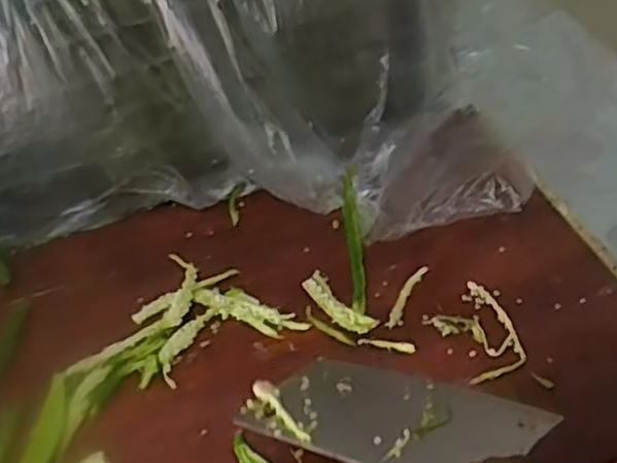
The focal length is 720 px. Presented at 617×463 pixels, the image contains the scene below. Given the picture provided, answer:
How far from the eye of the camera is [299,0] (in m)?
0.536

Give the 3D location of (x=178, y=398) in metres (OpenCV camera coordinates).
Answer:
(-0.092, 0.120, 0.520)

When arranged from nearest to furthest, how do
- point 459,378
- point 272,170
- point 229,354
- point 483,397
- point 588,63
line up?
1. point 483,397
2. point 459,378
3. point 229,354
4. point 272,170
5. point 588,63

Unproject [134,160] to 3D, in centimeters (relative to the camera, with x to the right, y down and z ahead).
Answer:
(-14.7, -6.0, 61.9)

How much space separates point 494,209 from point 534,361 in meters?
0.150

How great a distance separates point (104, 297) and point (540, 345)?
35.2cm

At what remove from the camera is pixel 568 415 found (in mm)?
454

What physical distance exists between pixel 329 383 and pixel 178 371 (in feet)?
0.412

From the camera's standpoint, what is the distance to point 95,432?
0.512 m

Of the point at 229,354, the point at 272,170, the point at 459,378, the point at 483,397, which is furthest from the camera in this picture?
the point at 272,170

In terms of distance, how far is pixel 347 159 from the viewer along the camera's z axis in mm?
659

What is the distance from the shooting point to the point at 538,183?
2.062 ft

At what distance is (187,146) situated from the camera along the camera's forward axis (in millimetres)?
665

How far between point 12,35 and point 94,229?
0.202 meters

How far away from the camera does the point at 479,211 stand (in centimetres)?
59.4

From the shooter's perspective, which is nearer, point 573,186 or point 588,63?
point 573,186

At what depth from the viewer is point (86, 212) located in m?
0.659

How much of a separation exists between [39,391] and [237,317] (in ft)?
0.506

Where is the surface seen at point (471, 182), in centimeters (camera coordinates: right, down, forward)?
(13.7, -4.1, 59.3)

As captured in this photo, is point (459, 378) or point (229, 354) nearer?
point (459, 378)

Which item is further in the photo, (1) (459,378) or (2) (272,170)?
(2) (272,170)

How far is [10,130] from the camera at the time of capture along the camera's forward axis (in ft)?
1.883

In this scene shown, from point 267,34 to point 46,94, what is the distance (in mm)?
173
